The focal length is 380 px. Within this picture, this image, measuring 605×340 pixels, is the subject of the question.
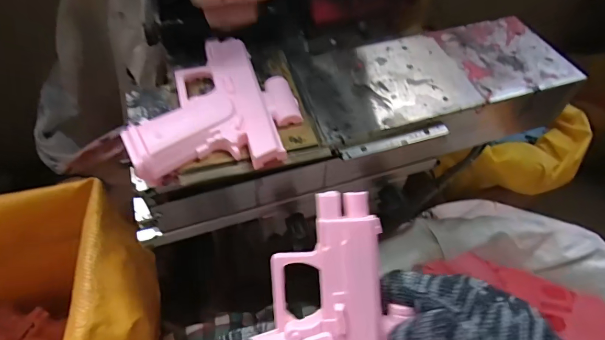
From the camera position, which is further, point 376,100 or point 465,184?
point 465,184

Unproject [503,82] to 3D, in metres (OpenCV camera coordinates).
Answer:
(0.188, -0.082, 0.362)

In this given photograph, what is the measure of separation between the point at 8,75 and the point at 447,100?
3.961 ft

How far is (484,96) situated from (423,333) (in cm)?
23.8

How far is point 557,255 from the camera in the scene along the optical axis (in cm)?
40.9

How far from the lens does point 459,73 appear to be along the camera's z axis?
36.8 centimetres

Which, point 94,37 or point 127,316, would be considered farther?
point 94,37

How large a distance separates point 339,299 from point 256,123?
136 millimetres

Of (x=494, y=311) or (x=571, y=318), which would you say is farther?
(x=571, y=318)

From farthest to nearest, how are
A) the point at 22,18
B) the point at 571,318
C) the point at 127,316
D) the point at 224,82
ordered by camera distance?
the point at 22,18
the point at 571,318
the point at 127,316
the point at 224,82

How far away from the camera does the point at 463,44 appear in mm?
394

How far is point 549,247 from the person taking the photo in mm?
416

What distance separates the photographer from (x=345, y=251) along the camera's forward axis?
22.6 cm

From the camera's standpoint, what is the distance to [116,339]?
378 millimetres

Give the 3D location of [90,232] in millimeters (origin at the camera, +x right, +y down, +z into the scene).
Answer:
(-236, 70, 424)

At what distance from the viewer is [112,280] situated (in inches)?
15.78

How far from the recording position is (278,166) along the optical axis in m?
0.29

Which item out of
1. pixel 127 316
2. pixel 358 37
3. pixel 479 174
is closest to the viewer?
pixel 127 316

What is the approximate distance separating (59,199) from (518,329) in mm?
483

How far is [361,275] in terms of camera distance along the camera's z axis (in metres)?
0.23

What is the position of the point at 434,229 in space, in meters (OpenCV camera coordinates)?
(0.143, 0.065, 0.418)

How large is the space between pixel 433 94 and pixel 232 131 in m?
0.19

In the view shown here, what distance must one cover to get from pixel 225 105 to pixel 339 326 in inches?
6.86
